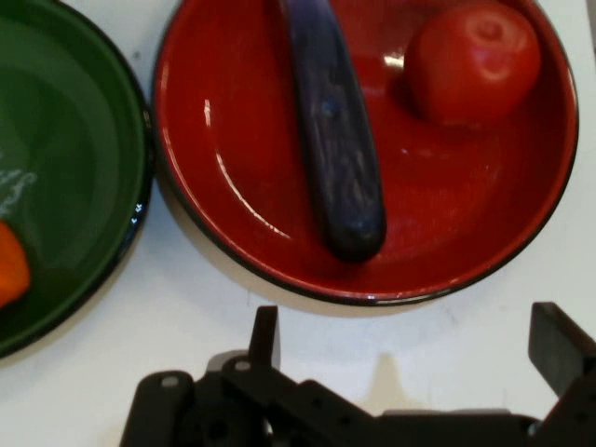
Looking at this photo, what's the depth of the surface at (x=103, y=311)?
approx. 32.1 centimetres

Looking at this photo, what's the depth of the surface at (x=539, y=66)?
approx. 32.3 centimetres

Looking at this photo, what's the depth of the surface at (x=243, y=114)?
approx. 35.2 centimetres

Looking at this photo, what's the depth of the surface at (x=164, y=127)?
approx. 31.5 centimetres

